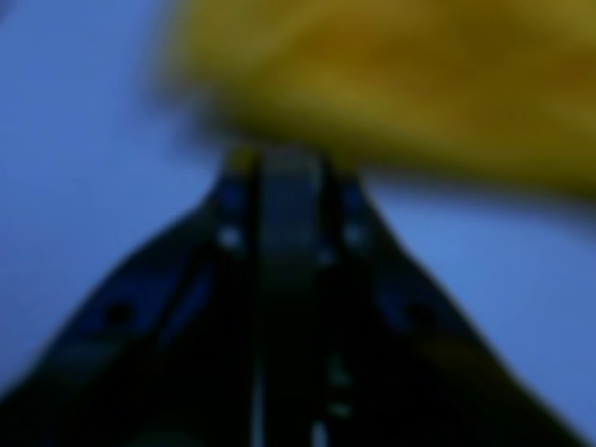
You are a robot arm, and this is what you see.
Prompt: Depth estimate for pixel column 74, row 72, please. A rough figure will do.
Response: Approx. 19 centimeters.

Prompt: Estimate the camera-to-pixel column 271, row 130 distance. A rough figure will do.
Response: Approx. 18 centimeters.

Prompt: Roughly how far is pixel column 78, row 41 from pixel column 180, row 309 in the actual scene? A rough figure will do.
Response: Approx. 13 centimeters.

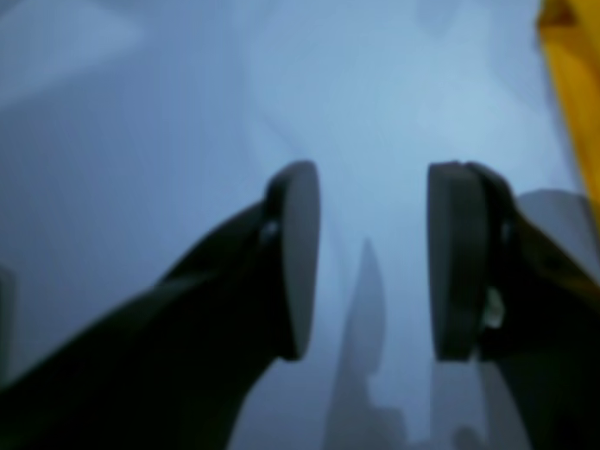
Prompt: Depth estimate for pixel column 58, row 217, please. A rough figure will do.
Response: Approx. 31 centimeters.

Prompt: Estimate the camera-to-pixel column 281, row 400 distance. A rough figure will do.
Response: Approx. 20 centimeters.

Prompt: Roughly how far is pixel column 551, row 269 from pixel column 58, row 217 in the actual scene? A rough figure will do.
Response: Approx. 29 centimeters.

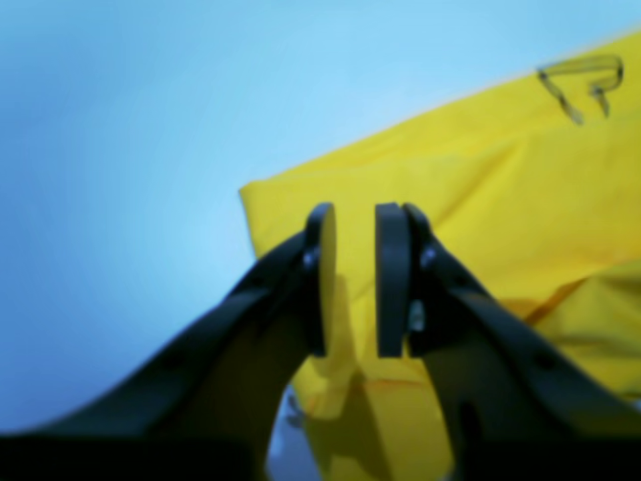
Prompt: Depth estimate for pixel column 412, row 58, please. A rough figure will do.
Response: Approx. 22 centimeters.

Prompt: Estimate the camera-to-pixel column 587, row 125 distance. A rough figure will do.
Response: Approx. 20 centimeters.

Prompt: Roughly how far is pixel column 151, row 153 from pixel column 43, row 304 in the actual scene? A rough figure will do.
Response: Approx. 10 centimeters.

